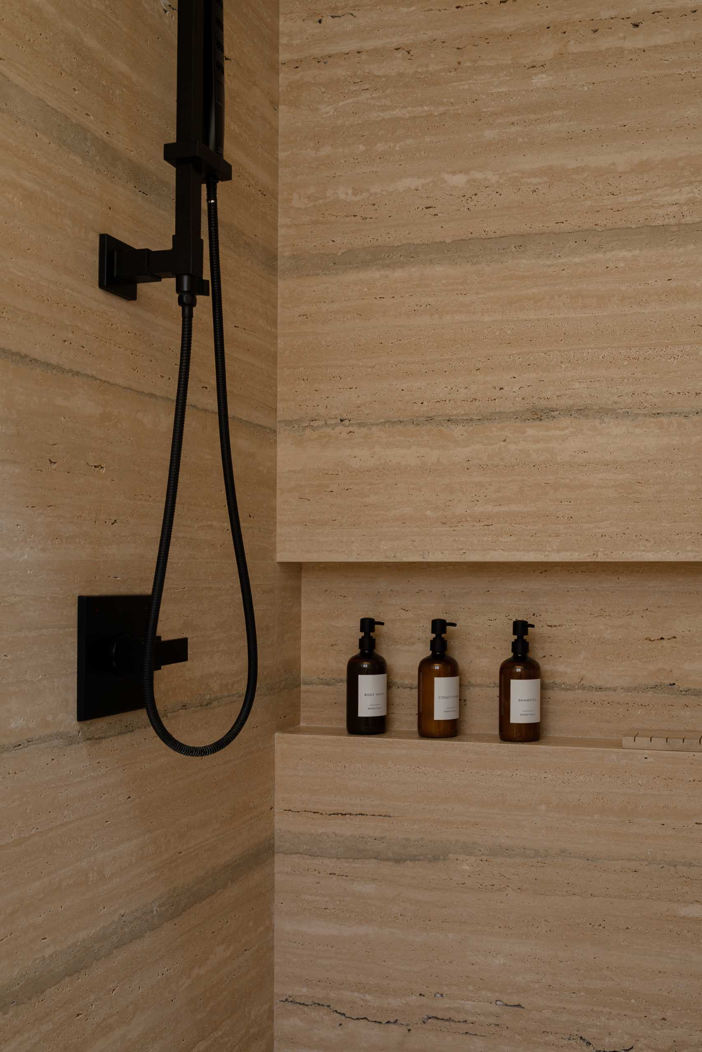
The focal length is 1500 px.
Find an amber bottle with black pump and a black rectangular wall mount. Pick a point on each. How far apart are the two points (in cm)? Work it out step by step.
Amber bottle with black pump: at (520, 690), depth ≈ 254.9 cm
Black rectangular wall mount: at (116, 654), depth ≈ 201.2 cm
Gap across the image ≈ 61.3 cm
Depth gap = 254.9 - 201.2 = 53.7 cm
Distance = √(gap across the image² + depth gap²) = √(61.3² + 53.7²) = 81.5 cm
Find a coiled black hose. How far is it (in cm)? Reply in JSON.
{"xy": [172, 507], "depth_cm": 198.8}
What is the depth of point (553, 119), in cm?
255.2
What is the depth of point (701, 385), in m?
2.455
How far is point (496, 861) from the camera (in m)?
2.496
